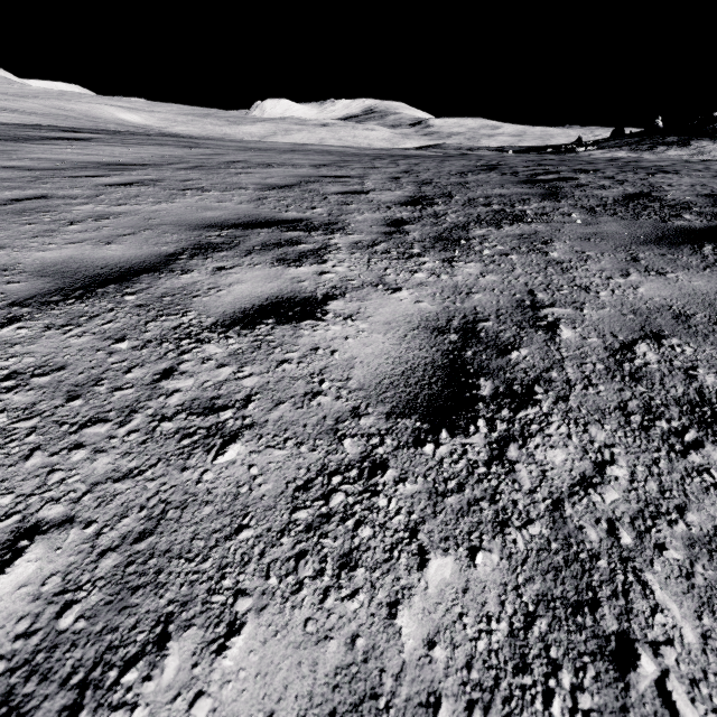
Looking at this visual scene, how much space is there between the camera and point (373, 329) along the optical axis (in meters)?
1.92

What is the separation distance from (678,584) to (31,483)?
1.81 m

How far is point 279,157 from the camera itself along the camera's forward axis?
34.4ft

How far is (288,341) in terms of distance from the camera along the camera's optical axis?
5.83 feet

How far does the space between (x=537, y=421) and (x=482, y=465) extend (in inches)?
13.7

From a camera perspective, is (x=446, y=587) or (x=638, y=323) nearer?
(x=446, y=587)

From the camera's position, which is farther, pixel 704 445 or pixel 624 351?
pixel 624 351

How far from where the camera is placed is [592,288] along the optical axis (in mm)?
2391

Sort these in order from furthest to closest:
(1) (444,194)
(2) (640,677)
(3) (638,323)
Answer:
(1) (444,194) > (3) (638,323) > (2) (640,677)

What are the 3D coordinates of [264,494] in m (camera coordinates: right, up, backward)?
(-0.28, -0.41, -1.08)

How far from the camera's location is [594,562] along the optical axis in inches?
38.2

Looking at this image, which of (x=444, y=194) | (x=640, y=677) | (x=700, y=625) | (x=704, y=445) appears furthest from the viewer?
(x=444, y=194)

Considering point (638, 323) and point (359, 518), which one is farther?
point (638, 323)

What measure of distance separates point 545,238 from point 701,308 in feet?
4.93

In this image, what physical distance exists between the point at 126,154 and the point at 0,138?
3872mm

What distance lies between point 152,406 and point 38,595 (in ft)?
2.10

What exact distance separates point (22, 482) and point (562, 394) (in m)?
1.94

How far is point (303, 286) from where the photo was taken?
2.31m

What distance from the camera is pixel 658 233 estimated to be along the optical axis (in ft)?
11.1

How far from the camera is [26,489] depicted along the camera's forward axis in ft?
3.44

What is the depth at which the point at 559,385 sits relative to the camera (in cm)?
158

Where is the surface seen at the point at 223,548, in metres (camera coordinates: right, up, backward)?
(-0.36, -0.50, -0.95)

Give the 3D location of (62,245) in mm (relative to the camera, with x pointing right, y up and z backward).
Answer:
(-2238, 850, -2707)
